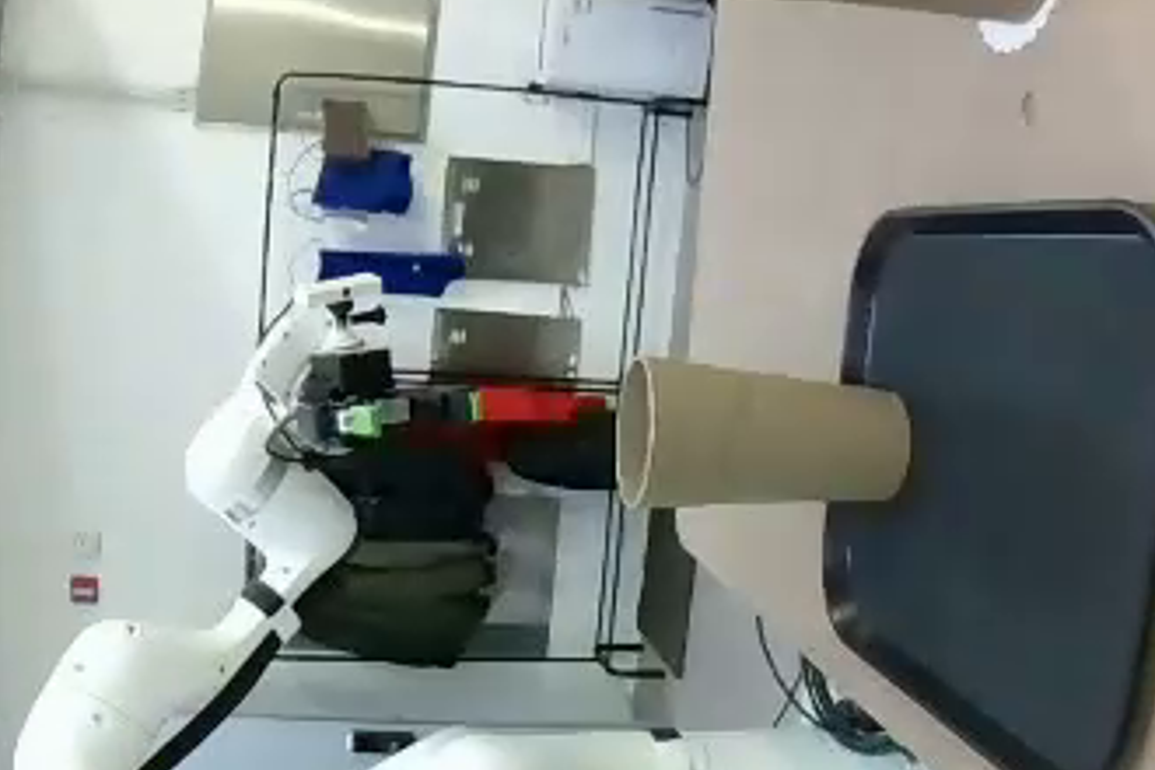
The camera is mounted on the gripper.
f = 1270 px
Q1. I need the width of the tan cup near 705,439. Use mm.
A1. Approximately 70 millimeters.

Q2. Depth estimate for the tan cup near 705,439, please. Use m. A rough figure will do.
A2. 0.67 meters.

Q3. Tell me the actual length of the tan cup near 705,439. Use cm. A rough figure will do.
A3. My estimate is 17 centimeters.

